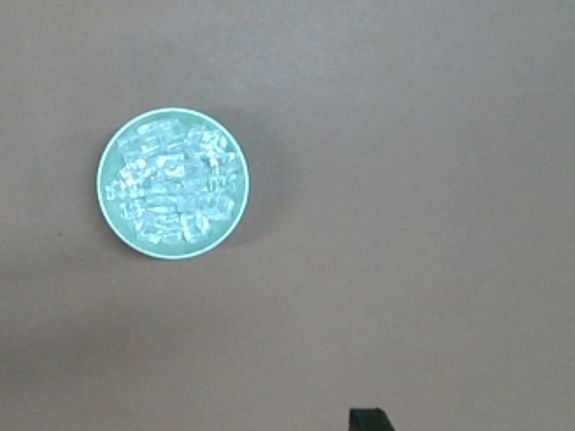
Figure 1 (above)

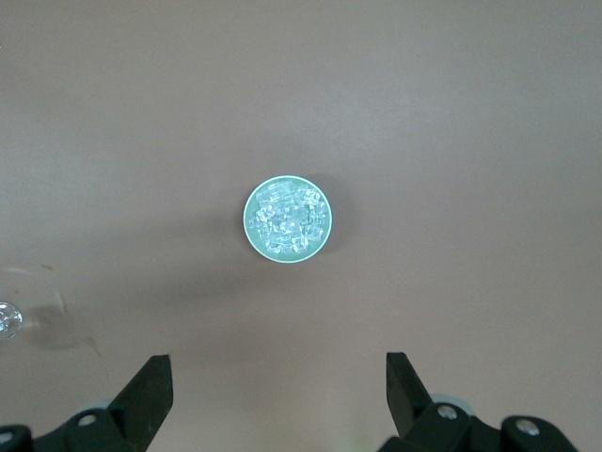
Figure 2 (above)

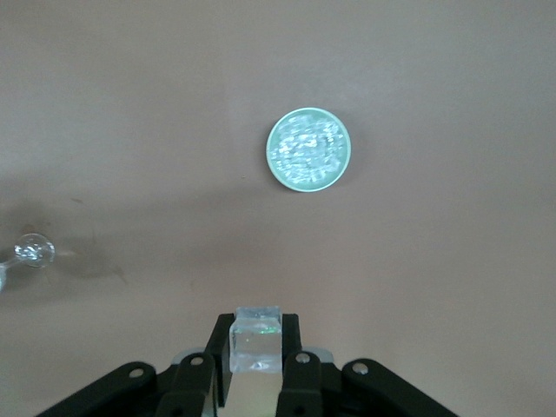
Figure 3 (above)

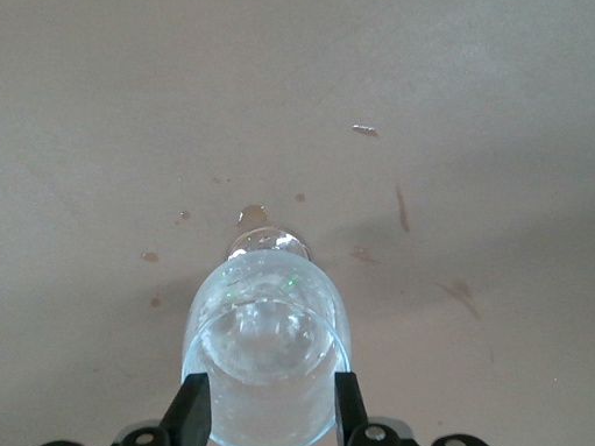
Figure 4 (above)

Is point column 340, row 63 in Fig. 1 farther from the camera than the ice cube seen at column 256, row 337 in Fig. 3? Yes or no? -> Yes.
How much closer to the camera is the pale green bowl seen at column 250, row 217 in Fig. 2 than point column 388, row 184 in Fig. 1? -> 11.7 cm.
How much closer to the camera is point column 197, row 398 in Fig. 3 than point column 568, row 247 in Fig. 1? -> 62.5 cm.
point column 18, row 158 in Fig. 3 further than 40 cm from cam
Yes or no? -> Yes.
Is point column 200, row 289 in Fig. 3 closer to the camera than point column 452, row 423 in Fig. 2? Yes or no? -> No.
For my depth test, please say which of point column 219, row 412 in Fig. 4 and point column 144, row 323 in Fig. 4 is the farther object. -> Point column 144, row 323 in Fig. 4.
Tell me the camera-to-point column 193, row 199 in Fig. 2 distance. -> 60.4 cm.
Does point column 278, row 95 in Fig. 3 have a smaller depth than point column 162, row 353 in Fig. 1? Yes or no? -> Yes.
